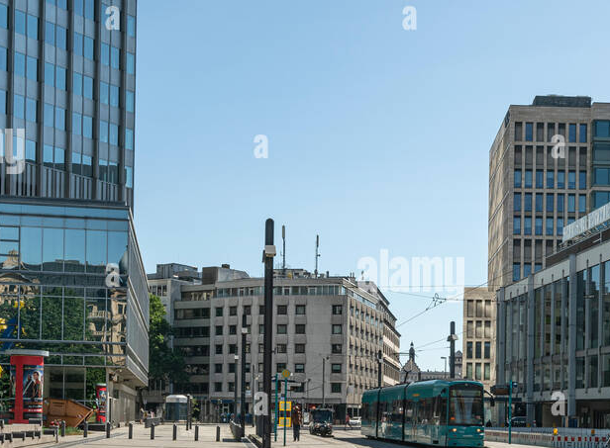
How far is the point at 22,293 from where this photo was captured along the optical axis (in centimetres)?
6270

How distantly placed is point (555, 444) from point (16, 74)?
44457mm

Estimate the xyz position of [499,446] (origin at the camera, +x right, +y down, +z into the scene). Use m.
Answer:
(9.54, 10.94, 47.27)

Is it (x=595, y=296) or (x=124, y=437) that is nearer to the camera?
(x=124, y=437)

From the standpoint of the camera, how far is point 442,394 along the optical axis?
40.6m

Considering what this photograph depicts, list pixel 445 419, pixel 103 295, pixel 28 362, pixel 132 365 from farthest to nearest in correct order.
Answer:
1. pixel 132 365
2. pixel 103 295
3. pixel 28 362
4. pixel 445 419

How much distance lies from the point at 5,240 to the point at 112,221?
6.44 meters

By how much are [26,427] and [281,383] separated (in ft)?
60.6

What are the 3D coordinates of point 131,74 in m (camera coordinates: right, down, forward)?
(-13.38, -11.50, 80.63)

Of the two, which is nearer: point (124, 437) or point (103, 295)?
point (124, 437)

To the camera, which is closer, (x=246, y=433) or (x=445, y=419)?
(x=445, y=419)

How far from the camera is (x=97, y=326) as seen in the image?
6322 centimetres

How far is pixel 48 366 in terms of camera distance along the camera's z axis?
2477 inches

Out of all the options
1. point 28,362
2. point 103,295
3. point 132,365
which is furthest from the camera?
point 132,365

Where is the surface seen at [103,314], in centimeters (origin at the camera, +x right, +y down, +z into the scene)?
(-1257, 580, 6351)

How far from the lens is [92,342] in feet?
206

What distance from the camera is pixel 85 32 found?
77.5 metres

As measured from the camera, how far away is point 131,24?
81.2m

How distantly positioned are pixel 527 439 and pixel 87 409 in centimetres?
2731

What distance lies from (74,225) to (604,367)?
3650cm

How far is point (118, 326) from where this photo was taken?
6419 centimetres

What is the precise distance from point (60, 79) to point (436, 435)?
4484 cm

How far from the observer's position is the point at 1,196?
63.3 metres
